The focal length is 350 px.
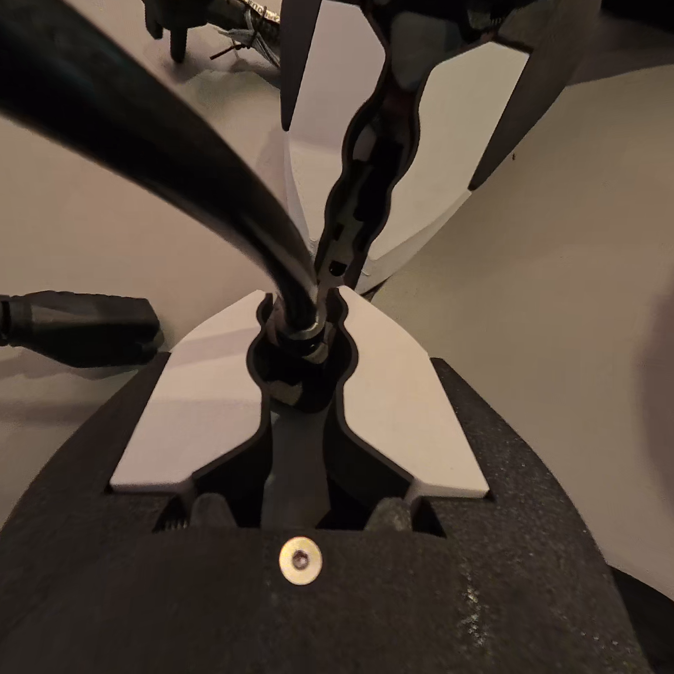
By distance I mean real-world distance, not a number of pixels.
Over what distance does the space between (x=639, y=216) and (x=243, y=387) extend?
0.791 feet

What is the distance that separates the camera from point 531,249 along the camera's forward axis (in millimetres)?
197

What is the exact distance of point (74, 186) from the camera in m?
0.166

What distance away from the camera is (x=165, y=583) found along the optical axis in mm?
47

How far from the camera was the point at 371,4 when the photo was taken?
114 mm

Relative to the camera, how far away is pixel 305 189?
0.130 m

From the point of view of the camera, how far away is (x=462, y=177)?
0.402 ft

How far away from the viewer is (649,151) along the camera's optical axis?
0.710 feet

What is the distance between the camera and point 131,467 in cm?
6.3

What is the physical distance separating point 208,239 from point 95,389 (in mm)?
90

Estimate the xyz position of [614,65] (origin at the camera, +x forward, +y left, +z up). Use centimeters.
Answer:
(22.3, -16.8, 16.9)

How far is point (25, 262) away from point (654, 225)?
1.098 feet

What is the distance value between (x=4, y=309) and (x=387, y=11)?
0.162m

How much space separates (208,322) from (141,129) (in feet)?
0.243

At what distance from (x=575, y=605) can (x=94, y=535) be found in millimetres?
71

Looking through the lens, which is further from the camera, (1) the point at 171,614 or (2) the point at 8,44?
(1) the point at 171,614

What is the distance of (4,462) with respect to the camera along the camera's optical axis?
14.5cm

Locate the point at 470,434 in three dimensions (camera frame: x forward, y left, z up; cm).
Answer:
(7.7, -2.7, -1.9)

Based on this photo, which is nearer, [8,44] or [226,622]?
[8,44]

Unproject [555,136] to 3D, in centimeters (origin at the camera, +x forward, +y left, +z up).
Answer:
(21.0, -12.4, 11.8)
